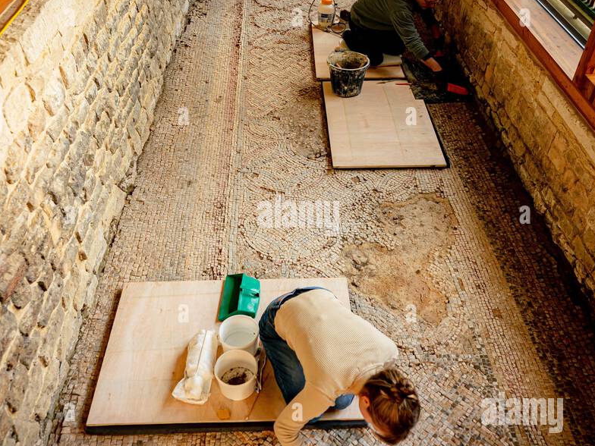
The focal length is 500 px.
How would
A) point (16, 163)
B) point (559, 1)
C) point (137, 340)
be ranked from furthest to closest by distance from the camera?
point (559, 1) > point (137, 340) > point (16, 163)

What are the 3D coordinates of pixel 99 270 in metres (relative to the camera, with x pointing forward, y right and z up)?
(3.19, -1.28, -0.31)

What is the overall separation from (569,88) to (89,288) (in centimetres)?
321

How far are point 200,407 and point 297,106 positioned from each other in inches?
119

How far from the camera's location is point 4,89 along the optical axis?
219 centimetres

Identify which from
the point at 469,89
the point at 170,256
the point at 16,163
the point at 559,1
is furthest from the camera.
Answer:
the point at 469,89

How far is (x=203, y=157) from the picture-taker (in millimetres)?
4113

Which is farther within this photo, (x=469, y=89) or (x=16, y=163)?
(x=469, y=89)

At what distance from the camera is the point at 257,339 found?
103 inches

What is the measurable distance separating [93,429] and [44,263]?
2.88ft

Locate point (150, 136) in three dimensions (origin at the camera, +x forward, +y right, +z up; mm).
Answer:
(4357, -1275, 745)

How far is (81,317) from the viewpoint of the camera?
291 cm

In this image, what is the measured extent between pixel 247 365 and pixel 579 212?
7.28ft

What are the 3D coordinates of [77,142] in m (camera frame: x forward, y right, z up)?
(2.98, -1.31, 0.47)

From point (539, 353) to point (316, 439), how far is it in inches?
53.7

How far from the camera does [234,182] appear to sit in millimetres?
3871

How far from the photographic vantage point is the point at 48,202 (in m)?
2.60

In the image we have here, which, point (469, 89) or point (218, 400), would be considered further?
point (469, 89)

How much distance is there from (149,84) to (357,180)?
206 cm

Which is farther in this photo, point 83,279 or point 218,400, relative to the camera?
point 83,279

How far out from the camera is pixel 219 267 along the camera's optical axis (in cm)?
322

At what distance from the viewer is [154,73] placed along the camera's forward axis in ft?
15.2

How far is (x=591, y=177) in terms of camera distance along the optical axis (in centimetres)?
294
